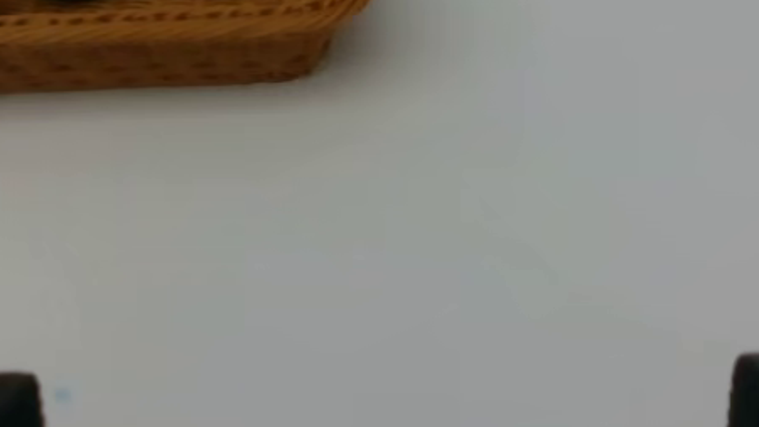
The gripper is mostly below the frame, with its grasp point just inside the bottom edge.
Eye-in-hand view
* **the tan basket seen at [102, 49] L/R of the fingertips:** left
